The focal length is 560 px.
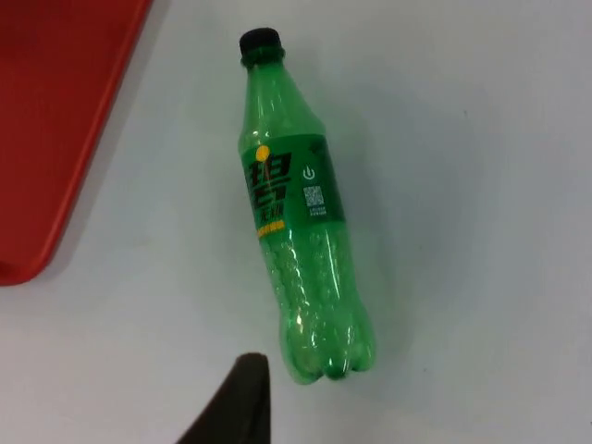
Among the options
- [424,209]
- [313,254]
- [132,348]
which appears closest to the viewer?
[313,254]

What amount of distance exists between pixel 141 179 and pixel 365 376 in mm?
216

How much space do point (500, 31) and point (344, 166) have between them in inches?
6.69

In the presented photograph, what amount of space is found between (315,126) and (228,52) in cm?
11.1

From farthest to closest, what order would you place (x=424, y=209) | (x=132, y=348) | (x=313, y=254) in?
(x=424, y=209) > (x=132, y=348) > (x=313, y=254)

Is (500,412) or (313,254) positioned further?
(500,412)

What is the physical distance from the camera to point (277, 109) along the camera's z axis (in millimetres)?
375

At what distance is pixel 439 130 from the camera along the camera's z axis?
17.15 inches

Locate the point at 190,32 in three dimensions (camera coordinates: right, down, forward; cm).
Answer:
(-8.0, -15.8, 43.5)

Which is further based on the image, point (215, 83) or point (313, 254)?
point (215, 83)

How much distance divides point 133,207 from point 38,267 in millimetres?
75

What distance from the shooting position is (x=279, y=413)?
1.292ft

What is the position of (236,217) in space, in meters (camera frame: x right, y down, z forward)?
(-0.043, -0.015, 0.414)

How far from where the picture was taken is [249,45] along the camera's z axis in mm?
396

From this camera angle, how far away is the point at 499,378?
408 millimetres

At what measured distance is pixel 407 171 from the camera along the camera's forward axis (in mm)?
429

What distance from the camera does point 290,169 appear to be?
360 millimetres

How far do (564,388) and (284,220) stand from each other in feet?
0.79

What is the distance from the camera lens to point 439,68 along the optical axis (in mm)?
444

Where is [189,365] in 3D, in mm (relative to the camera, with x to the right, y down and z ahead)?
(-74, 89, 395)

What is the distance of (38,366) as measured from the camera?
0.39 meters

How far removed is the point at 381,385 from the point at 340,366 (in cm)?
5.7

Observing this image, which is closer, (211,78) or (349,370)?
(349,370)
